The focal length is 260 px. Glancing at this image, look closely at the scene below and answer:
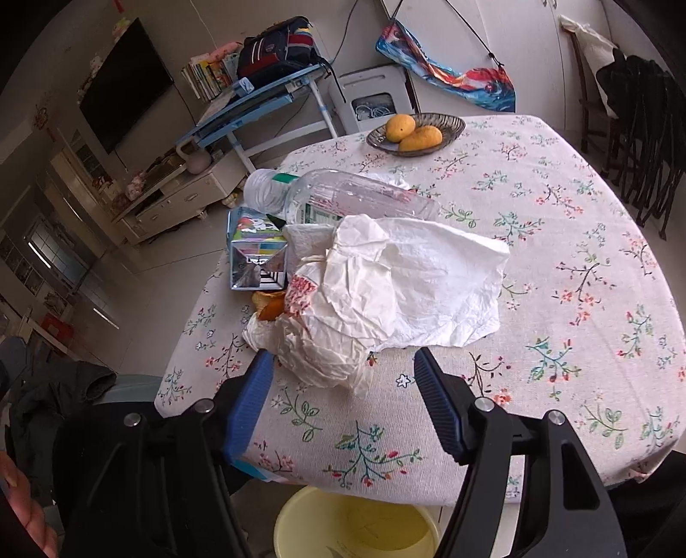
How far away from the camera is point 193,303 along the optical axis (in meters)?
1.09

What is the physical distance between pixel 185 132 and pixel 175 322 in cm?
142.4

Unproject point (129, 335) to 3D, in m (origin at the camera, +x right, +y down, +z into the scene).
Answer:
(-1.310, 0.288, 1.210)

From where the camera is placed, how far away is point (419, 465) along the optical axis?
0.387 ft

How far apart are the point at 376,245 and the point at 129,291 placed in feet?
7.31

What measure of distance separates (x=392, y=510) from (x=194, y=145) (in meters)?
1.85

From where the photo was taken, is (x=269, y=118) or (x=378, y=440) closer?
(x=378, y=440)

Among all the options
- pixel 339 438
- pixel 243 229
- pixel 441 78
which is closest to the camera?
pixel 339 438

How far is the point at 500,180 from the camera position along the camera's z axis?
23.6 cm

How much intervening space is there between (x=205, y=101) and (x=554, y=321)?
68.78 inches

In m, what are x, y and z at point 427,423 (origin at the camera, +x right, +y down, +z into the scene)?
(0.049, 0.078, 0.133)

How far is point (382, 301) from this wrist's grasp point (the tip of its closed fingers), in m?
0.04

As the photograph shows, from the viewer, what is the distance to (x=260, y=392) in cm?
9.5

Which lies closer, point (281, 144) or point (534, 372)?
point (534, 372)

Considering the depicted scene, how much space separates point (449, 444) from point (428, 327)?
0.344 feet

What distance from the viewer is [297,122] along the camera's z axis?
1.32m

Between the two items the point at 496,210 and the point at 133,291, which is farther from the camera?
the point at 133,291

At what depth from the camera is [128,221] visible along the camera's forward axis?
183.4 cm

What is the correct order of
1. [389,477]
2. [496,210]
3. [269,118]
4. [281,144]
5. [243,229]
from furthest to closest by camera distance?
1. [281,144]
2. [269,118]
3. [496,210]
4. [243,229]
5. [389,477]

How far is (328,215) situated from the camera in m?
0.17

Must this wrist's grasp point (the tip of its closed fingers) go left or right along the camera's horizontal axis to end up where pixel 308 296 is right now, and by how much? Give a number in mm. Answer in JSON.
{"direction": "left", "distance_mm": 19}

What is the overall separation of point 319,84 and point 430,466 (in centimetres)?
145.9

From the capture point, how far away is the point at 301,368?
14.6 centimetres

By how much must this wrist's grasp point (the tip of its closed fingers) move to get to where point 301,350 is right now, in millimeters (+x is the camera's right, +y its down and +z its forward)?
(-23, -3, 10)

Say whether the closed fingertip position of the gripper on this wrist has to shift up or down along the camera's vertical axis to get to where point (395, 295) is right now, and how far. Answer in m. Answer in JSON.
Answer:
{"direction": "up", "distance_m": 0.032}

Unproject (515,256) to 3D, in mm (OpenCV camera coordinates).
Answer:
(137, -25, 177)

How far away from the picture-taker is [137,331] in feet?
3.87
